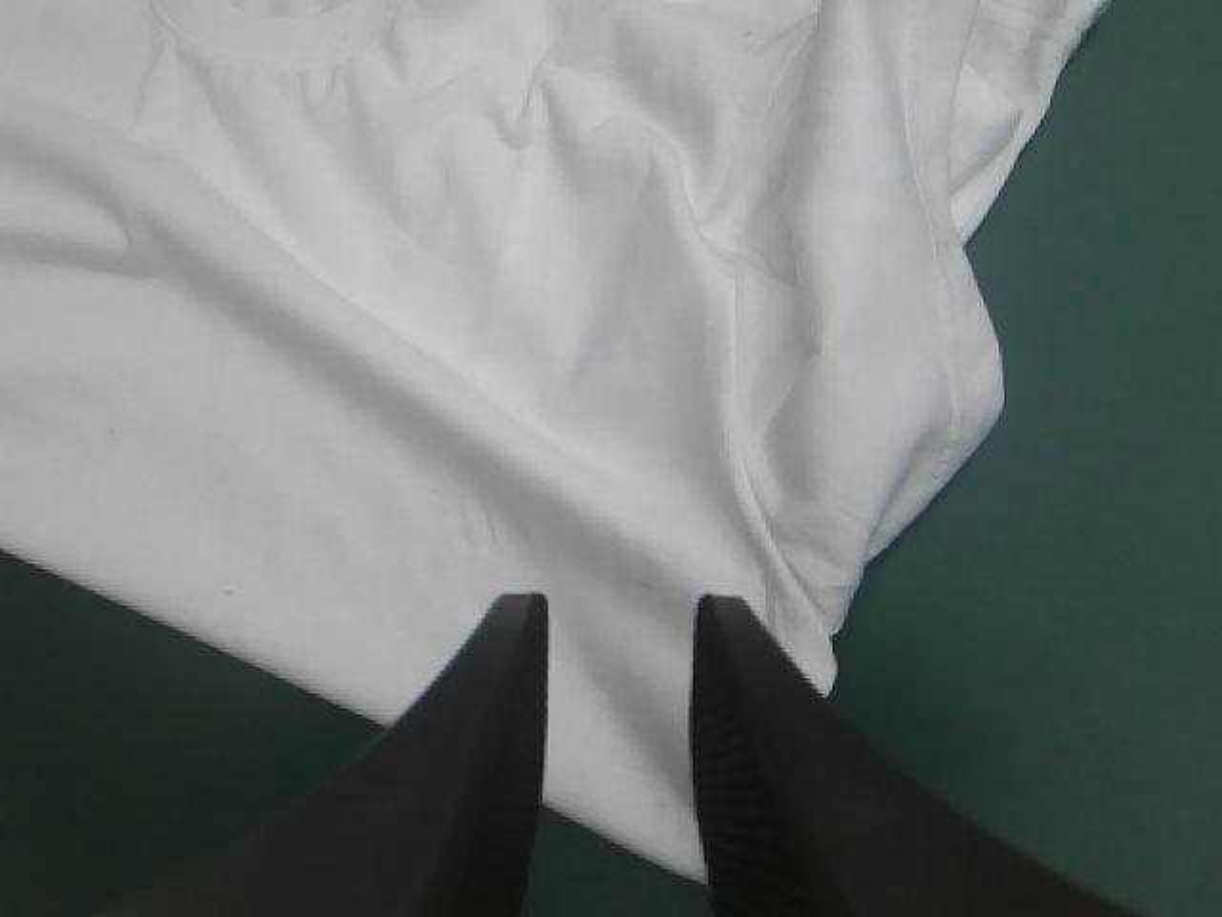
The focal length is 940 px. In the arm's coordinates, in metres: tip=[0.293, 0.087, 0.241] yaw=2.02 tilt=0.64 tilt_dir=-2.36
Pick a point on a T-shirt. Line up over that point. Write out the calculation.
T-shirt: pixel (413, 310)
Spot straight below the gripper: (738, 653)
Offset right in the picture ≈ -0.109 m
Offset up in the picture ≈ 0.112 m
Picture right, in the arm's axes = (cos(yaw), sin(yaw)) = (cos(2.02), sin(2.02)) = (-0.434, 0.901)
Picture up, in the arm's axes = (-sin(yaw), cos(yaw)) = (-0.901, -0.434)
Move = offset right × picture right + offset up × picture up = -0.109 × (-0.434, 0.901) + 0.112 × (-0.901, -0.434) = (-0.054, -0.147) m
Goal = tip + move = (0.293, 0.087) + (-0.054, -0.147) = (0.239, -0.060) m
Length of the move = √((-0.054)² + (-0.147)²) = 0.157 m
Lined up to begin with (within 0.02 m)? 0.157 ≥ 0.02, so no
